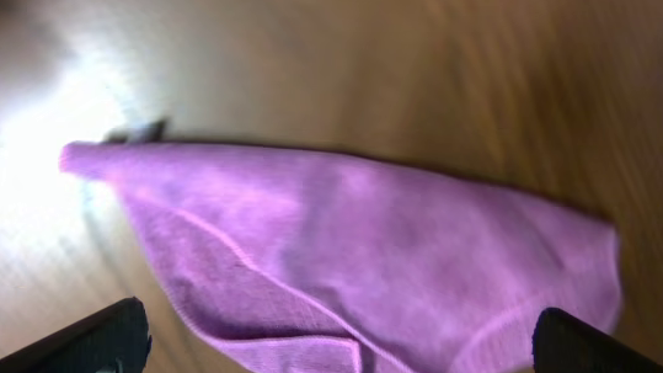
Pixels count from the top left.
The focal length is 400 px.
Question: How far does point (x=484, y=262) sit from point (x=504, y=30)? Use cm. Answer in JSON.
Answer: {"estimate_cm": 15.0}

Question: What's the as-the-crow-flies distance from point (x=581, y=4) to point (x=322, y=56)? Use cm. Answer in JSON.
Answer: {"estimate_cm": 16.6}

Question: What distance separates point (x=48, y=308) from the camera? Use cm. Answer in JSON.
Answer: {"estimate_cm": 26.1}

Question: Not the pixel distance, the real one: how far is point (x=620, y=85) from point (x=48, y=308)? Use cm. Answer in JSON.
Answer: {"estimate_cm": 40.6}

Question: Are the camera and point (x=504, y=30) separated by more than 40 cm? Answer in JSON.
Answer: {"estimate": false}

